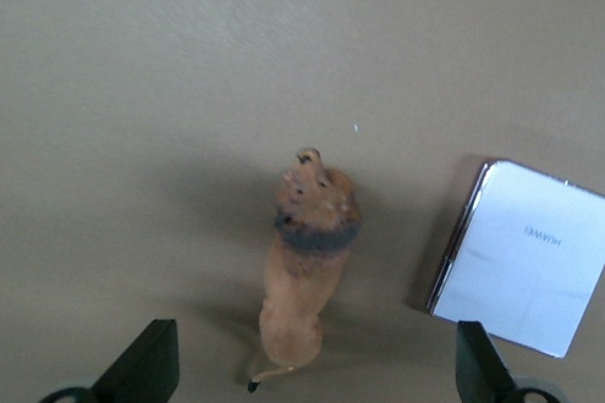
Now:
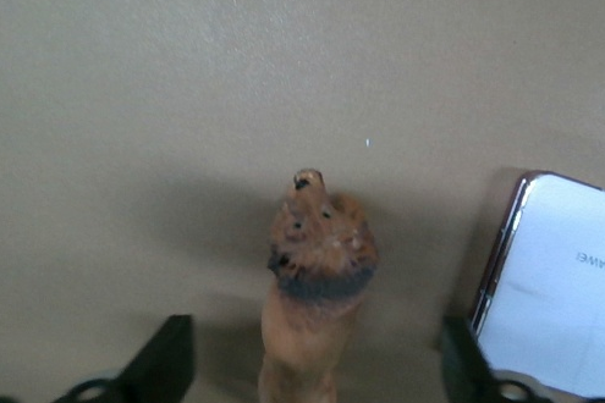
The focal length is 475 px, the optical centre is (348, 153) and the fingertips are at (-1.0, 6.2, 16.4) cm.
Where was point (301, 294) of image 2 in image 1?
[300, 246]
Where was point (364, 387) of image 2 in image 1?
[344, 333]
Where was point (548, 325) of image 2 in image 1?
[498, 286]
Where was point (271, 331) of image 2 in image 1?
[272, 278]
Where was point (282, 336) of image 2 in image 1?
[282, 281]
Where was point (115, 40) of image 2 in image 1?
[144, 31]
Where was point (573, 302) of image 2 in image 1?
[520, 267]
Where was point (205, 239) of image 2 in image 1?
[216, 205]
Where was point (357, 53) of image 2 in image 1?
[350, 51]
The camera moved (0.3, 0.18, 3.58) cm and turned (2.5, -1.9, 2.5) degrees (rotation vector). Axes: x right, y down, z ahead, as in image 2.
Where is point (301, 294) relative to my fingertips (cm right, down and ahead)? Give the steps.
Same point in image 1: (300, 246)
Lens distortion: small
Without the rotation = (300, 246) rotated by (-2.5, 1.9, -2.5) degrees = (320, 269)
Parallax in y = 269 - 294 = -25 px
Pixels from centre = 269 - 153 = 116 px
Depth = (focal length × move down - pixels from centre × move ahead) / parallax = (475 × 0.18 - 116 × 3.58) / (-25) = (85.5 - 415.28) / (-25) = -329.78 / (-25) = 13.2 cm
Right of the camera = (x - centre x) × depth / focal length = (301 - 348) × 13.2 / 475 = -1.3 cm
Down from the camera = (y - centre y) × depth / focal length = (294 - 153) × 13.2 / 475 = 3.9 cm
Offset = (right, down, depth) - fingertips = (-1.3, 3.9, 13.2) - (-1.0, 6.2, 16.4) = (-0.3, -2.3, -3.2) cm
If I closed now, would that point be between the fingertips? no
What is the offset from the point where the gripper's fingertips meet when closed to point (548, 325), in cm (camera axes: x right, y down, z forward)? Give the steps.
Same point in image 1: (498, 286)
Lens distortion: small
Without the rotation = (498, 286) rotated by (-2.5, 1.9, -2.5) degrees = (524, 303)
Parallax in x = 524 - 548 = -24 px
Pixels from centre = 524 - 348 = 176 px
Depth = (focal length × move right - pixels from centre × move ahead) / parallax = (475 × 0.3 - 176 × 3.58) / (-24) = (142.5 - 630.08) / (-24) = -487.58 / (-24) = 20.3 cm
Right of the camera = (x - centre x) × depth / focal length = (548 - 348) × 20.3 / 475 = 8.5 cm
Down from the camera = (y - centre y) × depth / focal length = (325 - 153) × 20.3 / 475 = 7.4 cm
Offset = (right, down, depth) - fingertips = (8.5, 7.4, 20.3) - (-1.0, 6.2, 16.4) = (9.5, 1.2, 3.9) cm
If I closed now, would that point be between the fingertips? no
